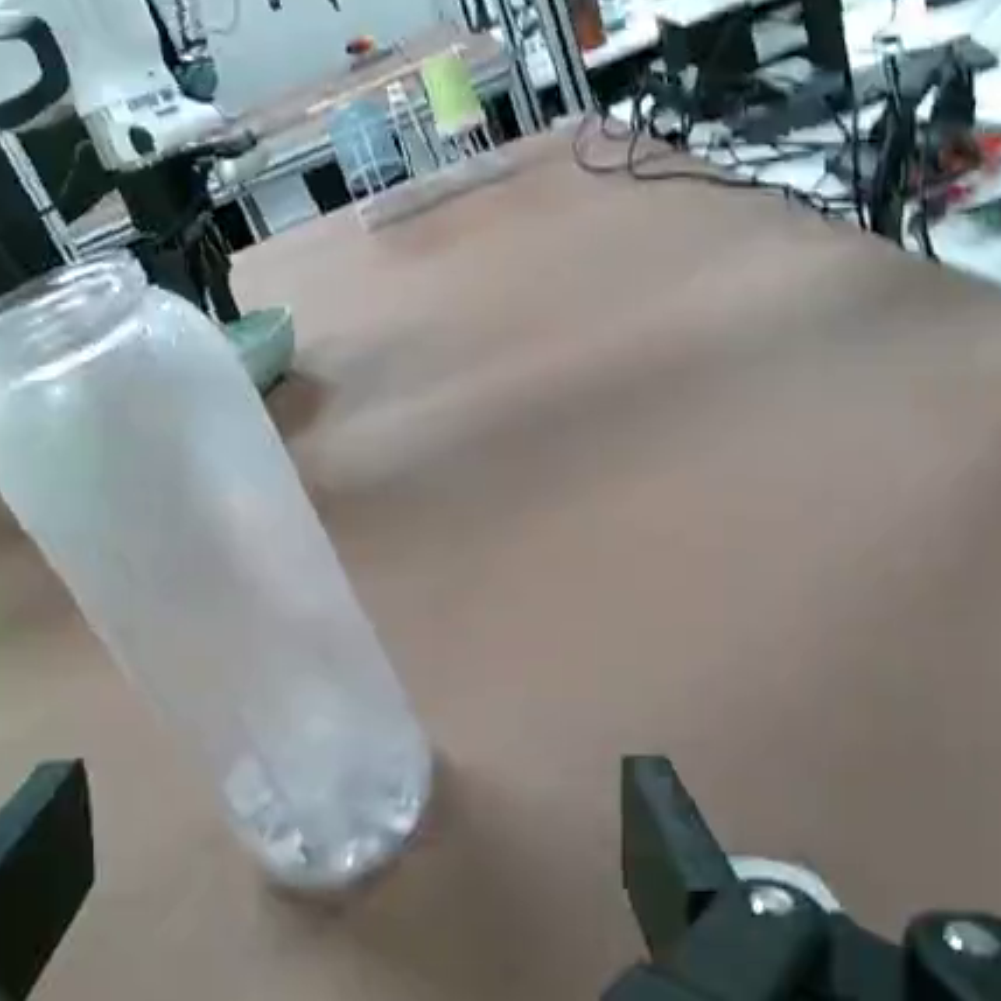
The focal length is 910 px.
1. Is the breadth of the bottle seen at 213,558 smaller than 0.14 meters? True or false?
true
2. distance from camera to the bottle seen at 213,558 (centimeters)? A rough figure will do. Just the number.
28
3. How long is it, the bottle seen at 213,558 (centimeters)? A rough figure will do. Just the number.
24
